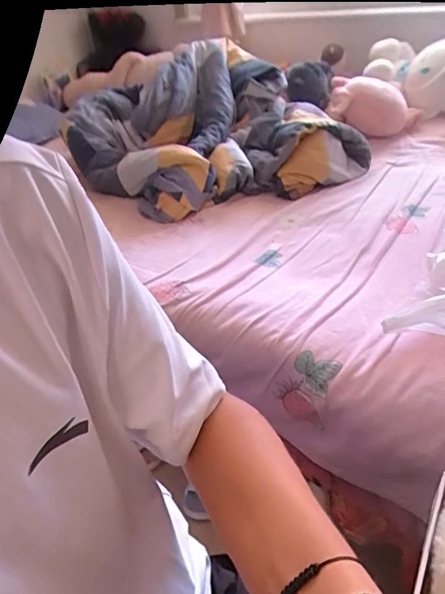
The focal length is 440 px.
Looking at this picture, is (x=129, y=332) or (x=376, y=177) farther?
(x=376, y=177)

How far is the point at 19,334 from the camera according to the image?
0.219 m

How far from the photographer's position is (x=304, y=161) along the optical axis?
1146 mm

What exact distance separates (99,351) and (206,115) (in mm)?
1258

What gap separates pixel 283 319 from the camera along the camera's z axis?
0.782m

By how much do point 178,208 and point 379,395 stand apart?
71.7 cm

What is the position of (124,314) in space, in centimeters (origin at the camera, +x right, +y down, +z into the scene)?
(-6.1, 1.1, 27.6)

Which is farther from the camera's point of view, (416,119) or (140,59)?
(140,59)

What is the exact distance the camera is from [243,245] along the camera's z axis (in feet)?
3.413

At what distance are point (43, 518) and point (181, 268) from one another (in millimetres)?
769

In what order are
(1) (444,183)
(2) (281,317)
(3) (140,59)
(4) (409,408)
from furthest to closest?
(3) (140,59), (1) (444,183), (2) (281,317), (4) (409,408)

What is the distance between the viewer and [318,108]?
1.430m

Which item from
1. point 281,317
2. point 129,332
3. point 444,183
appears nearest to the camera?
point 129,332

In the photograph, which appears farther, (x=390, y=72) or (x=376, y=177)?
(x=390, y=72)

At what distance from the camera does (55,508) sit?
242 millimetres

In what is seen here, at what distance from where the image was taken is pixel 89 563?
27.4cm

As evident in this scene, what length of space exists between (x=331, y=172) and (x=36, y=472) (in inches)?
44.34

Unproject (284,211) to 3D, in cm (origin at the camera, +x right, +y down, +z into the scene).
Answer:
(16.0, -21.9, 112.8)

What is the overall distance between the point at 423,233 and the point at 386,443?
0.540 meters

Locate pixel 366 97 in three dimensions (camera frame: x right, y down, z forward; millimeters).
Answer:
(405, -559, 1233)

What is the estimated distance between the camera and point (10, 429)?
212mm

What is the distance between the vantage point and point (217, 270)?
3.124ft

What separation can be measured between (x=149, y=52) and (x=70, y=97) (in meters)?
0.465
